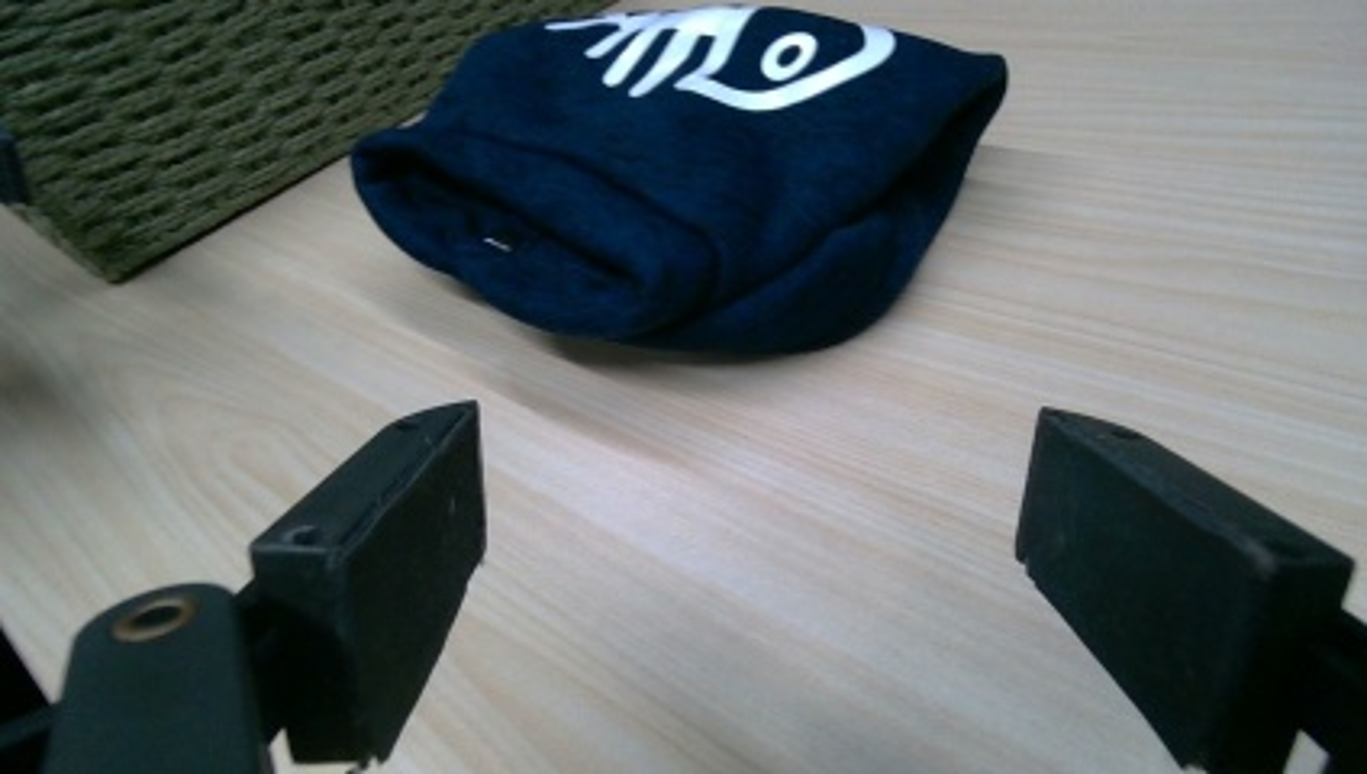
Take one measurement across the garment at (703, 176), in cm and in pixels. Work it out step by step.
Physical size ≈ 20.5 cm
Opposite edges: (374, 132), (950, 209)
Size in pixels = √((950 − 374)² + (209 − 132)²) = 581 px
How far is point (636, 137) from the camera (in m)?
0.229
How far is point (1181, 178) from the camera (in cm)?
23.4
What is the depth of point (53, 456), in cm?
24.0
